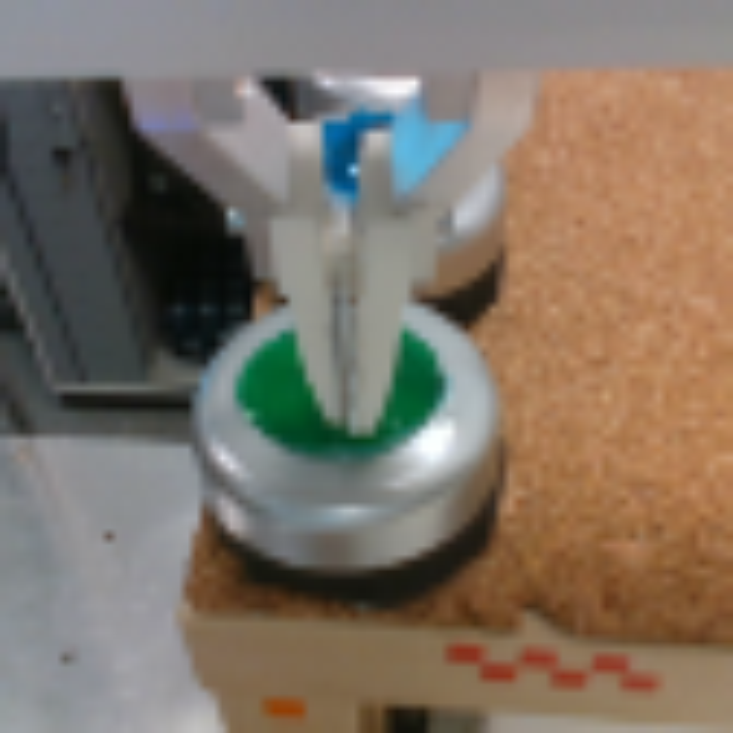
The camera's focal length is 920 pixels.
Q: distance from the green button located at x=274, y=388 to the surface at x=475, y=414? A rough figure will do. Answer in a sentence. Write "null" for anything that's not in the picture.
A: The green button located at x=274, y=388 and the surface at x=475, y=414 are 4cm apart.
